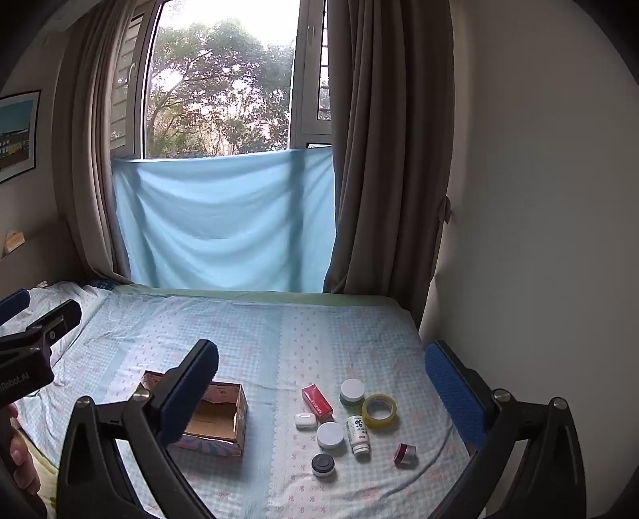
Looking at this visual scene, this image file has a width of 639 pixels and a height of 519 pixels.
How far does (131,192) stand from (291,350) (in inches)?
48.47

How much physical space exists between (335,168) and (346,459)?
3.238ft

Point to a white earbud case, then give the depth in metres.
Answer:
(306,420), 0.573 metres

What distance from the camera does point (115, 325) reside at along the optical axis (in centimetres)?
79.0

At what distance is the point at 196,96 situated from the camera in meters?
0.88

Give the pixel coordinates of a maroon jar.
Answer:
[405, 454]

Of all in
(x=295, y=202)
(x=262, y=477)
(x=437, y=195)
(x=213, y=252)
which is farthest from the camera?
(x=213, y=252)

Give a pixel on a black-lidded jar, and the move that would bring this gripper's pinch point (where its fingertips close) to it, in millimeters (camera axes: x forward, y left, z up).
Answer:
(323, 465), offset (305, -9, -406)

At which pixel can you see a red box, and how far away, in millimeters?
(317, 401), 601 millimeters

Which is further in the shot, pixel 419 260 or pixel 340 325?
pixel 419 260

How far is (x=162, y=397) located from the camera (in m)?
0.06

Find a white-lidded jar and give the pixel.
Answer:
(330, 435)

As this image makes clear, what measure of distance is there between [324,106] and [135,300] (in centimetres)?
128.4

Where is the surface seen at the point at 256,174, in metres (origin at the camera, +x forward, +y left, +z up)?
(1.058, 0.294, 0.462)

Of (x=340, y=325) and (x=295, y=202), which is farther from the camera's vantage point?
(x=295, y=202)

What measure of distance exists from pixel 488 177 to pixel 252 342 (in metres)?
1.01

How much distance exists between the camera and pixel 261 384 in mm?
681

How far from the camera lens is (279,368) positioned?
74.1 cm

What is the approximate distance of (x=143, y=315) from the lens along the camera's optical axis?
0.88m

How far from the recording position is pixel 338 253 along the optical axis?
104.9 cm

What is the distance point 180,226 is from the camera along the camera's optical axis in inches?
45.37

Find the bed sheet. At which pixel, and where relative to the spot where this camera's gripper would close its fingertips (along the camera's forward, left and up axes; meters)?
(280, 343), offset (0.707, 0.138, -0.215)

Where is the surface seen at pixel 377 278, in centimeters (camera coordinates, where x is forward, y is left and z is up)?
(111.5, -27.3, -2.5)
